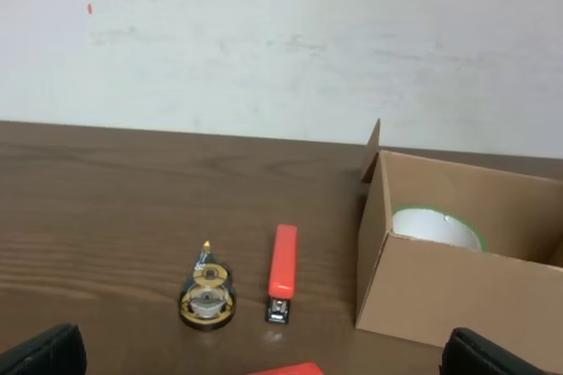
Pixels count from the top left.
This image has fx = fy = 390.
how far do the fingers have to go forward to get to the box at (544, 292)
13 cm forward.
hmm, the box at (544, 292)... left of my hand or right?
From what I can see, right.
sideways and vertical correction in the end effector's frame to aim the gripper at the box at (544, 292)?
Move the gripper 18 cm right and 9 cm down.
